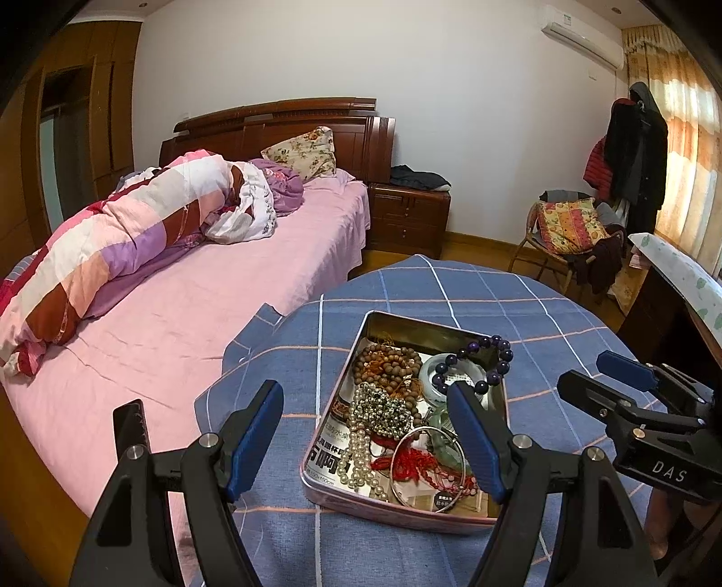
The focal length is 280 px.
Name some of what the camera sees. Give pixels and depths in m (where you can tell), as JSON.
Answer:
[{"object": "purple bead bracelet", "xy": [494, 357]}, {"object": "wooden nightstand", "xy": [406, 216], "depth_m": 1.701}, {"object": "pearl strand", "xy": [361, 452]}, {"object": "pink bed", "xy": [180, 306], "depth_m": 0.572}, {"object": "colourful cushion", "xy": [571, 225], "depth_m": 1.160}, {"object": "open pink tin", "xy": [383, 508], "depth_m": 0.141}]

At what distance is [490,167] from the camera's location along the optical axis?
175.1 cm

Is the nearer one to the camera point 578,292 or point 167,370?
point 167,370

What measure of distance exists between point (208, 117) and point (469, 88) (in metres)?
2.02

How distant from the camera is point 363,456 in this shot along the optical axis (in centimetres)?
20.0

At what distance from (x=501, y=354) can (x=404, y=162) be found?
197.1 centimetres

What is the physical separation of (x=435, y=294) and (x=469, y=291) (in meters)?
0.06

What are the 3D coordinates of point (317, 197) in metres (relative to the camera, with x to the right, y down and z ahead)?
(-0.245, -0.606, 1.372)

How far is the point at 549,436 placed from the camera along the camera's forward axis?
22.3cm

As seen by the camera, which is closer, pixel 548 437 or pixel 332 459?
pixel 332 459

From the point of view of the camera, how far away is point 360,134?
1.56m

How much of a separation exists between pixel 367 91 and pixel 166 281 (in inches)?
71.85

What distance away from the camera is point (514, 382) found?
285 millimetres

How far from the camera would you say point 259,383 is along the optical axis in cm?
26.1

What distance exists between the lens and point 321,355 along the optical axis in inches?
11.58

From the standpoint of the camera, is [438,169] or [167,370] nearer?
[167,370]

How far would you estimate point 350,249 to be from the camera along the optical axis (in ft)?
4.01

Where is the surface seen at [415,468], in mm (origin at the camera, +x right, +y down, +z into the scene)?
(41, 125, 194)
